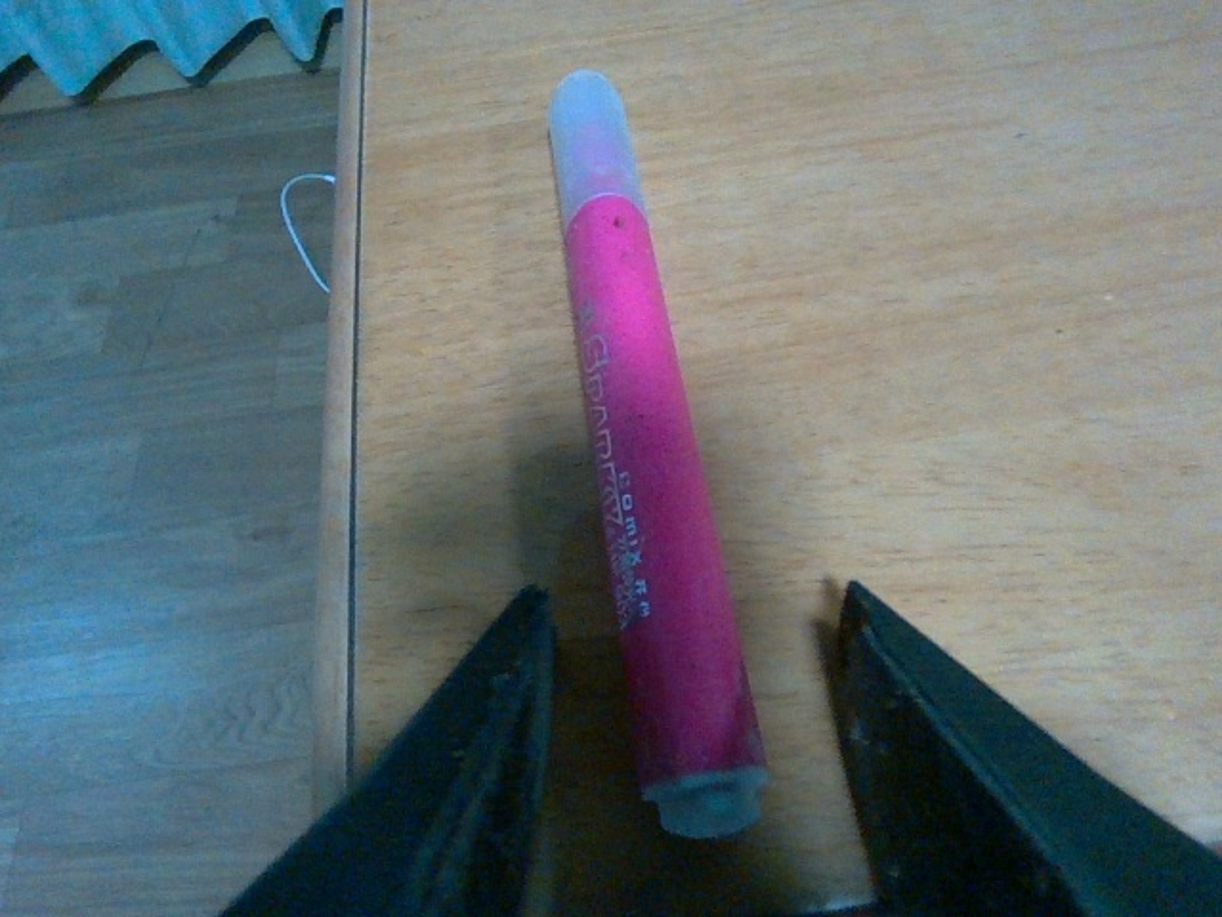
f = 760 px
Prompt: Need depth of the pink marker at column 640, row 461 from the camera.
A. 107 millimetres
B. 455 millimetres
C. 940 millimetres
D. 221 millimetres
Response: A

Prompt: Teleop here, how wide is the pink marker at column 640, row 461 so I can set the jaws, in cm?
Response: 1.5 centimetres

